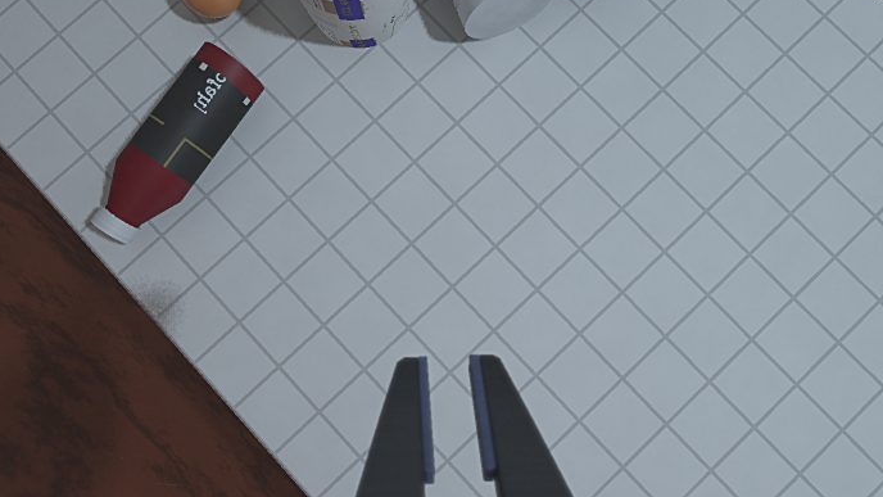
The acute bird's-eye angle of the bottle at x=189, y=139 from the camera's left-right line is 56°.
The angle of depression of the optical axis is 82°.
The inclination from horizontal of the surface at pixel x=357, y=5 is 88°.
